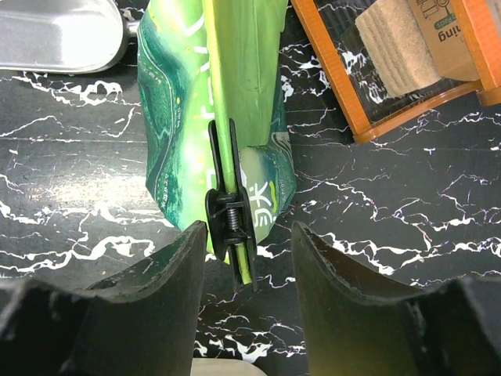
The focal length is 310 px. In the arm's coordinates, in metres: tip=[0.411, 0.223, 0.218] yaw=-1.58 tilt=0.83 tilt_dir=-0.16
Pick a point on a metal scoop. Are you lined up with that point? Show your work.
Metal scoop: pixel (75, 37)
Where the gripper would land if lowered straight down: (248, 229)
Error right in the image ≈ -0.152 m
Error up in the image ≈ 0.173 m
Image right, in the arm's axes = (cos(yaw), sin(yaw)) = (cos(-1.58), sin(-1.58)) = (-0.009, -1.000)
Image up, in the arm's axes = (-sin(yaw), cos(yaw)) = (1.000, -0.009)
Move = error right * image right + error up * image up = -0.152 * (-0.009, -1.000) + 0.173 * (1.000, -0.009) = (0.174, 0.150) m
Target = tip + move = (0.411, 0.223) + (0.174, 0.150) = (0.585, 0.373) m
Length of the move = sqrt(0.174^2 + 0.150^2) = 0.230 m
Lined up (within 0.02 m)? 0.230 >= 0.02, so no
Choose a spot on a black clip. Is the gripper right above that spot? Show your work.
Black clip: pixel (228, 209)
Where the gripper would land if lowered straight down: (248, 229)
Error right in the image ≈ -0.009 m
Error up in the image ≈ 0.011 m
Image right, in the arm's axes = (cos(yaw), sin(yaw)) = (cos(-1.58), sin(-1.58)) = (-0.009, -1.000)
Image up, in the arm's axes = (-sin(yaw), cos(yaw)) = (1.000, -0.009)
Move = error right * image right + error up * image up = -0.009 * (-0.009, -1.000) + 0.011 * (1.000, -0.009) = (0.011, 0.009) m
Target = tip + move = (0.411, 0.223) + (0.011, 0.009) = (0.422, 0.232) m
Length of the move = sqrt(0.011^2 + 0.009^2) = 0.014 m
Lined up (within 0.02 m)? 0.014 < 0.02, so yes
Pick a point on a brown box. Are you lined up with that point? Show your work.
Brown box: pixel (435, 16)
Where the gripper would land if lowered straight down: (248, 229)
Error right in the image ≈ 0.202 m
Error up in the image ≈ 0.180 m
Image right, in the arm's axes = (cos(yaw), sin(yaw)) = (cos(-1.58), sin(-1.58)) = (-0.009, -1.000)
Image up, in the arm's axes = (-sin(yaw), cos(yaw)) = (1.000, -0.009)
Move = error right * image right + error up * image up = 0.202 * (-0.009, -1.000) + 0.180 * (1.000, -0.009) = (0.178, -0.204) m
Target = tip + move = (0.411, 0.223) + (0.178, -0.204) = (0.589, 0.019) m
Length of the move = sqrt(0.178^2 + (-0.204)^2) = 0.271 m
Lined up (within 0.02 m)? 0.271 >= 0.02, so no
